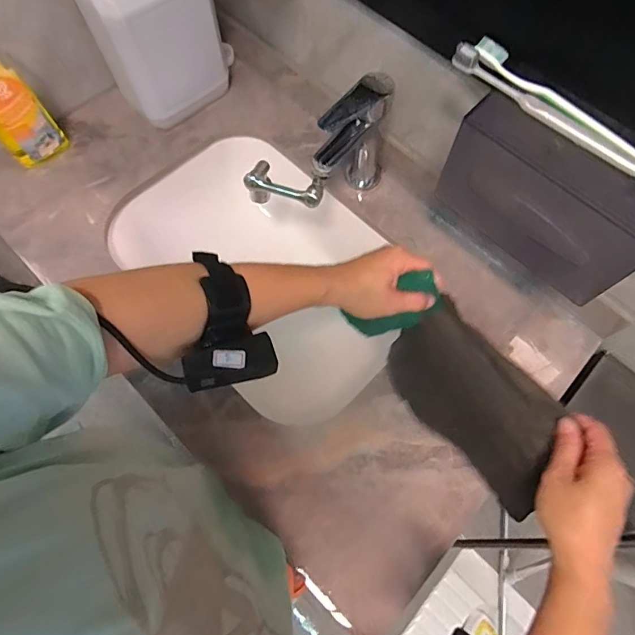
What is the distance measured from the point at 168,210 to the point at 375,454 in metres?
0.483

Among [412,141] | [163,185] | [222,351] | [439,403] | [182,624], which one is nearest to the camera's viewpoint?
[182,624]

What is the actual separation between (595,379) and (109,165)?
2.468 feet

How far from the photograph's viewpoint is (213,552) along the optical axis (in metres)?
0.330

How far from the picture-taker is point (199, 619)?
24.5 cm

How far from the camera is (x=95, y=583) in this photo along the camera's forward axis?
0.207m

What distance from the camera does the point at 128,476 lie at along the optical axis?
11.76 inches

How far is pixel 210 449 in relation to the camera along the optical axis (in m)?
0.496

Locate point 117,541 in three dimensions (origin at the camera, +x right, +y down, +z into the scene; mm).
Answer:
(-106, 119, 235)

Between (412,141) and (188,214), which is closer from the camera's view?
(412,141)

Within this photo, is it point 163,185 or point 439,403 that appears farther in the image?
point 163,185

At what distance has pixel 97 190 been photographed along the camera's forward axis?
2.035 feet

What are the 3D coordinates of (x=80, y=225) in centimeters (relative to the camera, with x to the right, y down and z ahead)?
(-34.0, -13.4, 62.5)

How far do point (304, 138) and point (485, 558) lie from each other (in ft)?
3.724

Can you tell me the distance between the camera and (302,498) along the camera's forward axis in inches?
18.63

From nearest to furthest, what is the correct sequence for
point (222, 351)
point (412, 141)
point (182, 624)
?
point (182, 624), point (222, 351), point (412, 141)

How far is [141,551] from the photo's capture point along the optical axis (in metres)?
0.245

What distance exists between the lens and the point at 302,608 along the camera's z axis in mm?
1160

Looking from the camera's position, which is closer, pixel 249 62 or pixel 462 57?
pixel 462 57

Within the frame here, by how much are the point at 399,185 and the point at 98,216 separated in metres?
0.442

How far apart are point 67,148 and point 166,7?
259 millimetres

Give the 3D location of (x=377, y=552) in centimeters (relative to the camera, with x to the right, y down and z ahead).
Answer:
(6.4, 24.4, 44.5)

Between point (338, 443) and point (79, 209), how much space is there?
48.3 cm
